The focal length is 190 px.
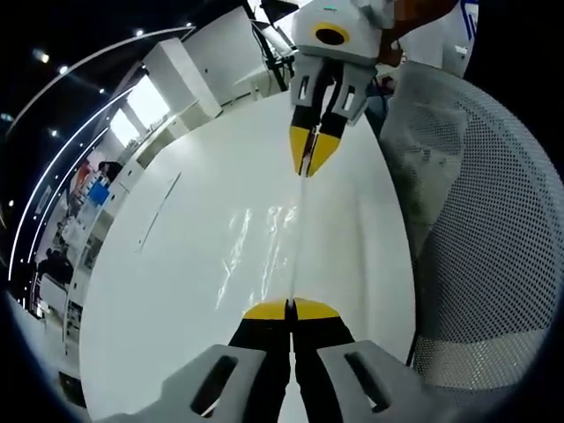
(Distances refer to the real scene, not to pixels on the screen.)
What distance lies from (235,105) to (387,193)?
14.825 ft

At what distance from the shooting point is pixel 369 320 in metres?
0.156

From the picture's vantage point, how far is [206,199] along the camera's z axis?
394mm

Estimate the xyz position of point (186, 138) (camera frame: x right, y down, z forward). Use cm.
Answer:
(-55.8, -40.9, 87.7)

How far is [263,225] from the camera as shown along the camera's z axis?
0.286 m

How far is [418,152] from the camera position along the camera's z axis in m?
0.207

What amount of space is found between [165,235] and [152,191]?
14.28 inches

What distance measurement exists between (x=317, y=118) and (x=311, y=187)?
0.137 m

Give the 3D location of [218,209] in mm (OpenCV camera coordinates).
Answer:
(-136, -6, 355)

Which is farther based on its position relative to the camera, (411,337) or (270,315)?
(411,337)

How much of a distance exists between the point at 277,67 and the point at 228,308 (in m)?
1.022

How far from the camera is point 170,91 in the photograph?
289.1cm

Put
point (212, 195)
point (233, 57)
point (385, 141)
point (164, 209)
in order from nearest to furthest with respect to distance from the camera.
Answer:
point (385, 141), point (212, 195), point (164, 209), point (233, 57)

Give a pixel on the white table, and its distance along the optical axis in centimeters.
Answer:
(176,263), 30.9 centimeters

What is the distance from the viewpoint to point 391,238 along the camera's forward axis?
0.199 m

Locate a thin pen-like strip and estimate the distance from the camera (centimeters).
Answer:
(160, 206), 48.8 centimeters

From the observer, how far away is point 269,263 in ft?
0.793

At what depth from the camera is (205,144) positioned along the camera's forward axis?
2.105 ft

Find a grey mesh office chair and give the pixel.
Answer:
(476, 230)

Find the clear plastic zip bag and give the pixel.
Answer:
[263, 242]

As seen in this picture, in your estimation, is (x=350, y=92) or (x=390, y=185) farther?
(x=390, y=185)
